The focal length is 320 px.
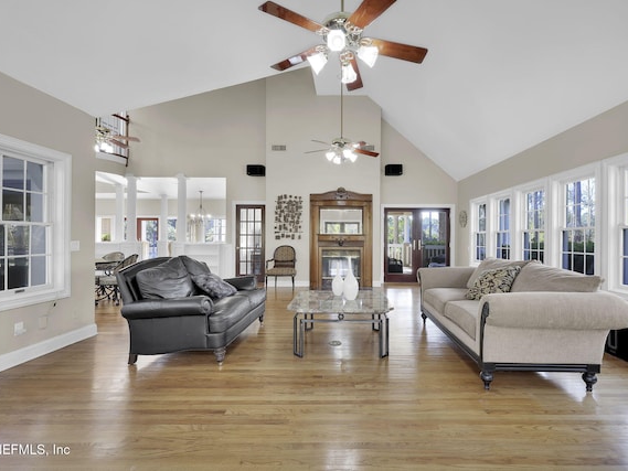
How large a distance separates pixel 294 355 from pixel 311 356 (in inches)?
6.8

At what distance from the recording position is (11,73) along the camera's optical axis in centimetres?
270

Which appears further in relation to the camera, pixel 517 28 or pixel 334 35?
pixel 517 28

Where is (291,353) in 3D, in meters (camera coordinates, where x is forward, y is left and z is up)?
(3.16, 0.22, -1.17)

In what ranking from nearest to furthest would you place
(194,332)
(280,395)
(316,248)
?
(280,395), (194,332), (316,248)

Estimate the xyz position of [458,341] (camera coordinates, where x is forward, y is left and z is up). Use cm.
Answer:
(296, -130, -96)

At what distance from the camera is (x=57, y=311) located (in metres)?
3.23

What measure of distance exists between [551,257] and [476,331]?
110 inches

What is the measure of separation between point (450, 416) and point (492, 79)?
3.95m

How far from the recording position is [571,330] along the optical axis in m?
2.45

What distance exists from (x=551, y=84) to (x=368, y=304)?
3169mm

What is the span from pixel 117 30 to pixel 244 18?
1.27m

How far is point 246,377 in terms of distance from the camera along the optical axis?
261cm

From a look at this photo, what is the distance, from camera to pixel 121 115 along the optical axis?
24.4 feet

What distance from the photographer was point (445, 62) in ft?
14.4

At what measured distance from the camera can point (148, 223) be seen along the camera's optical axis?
36.4 ft

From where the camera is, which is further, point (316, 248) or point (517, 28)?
point (316, 248)

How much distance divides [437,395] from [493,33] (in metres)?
3.68

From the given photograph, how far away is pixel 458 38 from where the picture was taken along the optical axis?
388cm

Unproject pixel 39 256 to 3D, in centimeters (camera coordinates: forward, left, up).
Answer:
(318, 283, -22)

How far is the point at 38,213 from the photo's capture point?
10.5 feet

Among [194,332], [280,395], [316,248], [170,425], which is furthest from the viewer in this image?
[316,248]

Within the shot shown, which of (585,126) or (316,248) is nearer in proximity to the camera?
(585,126)
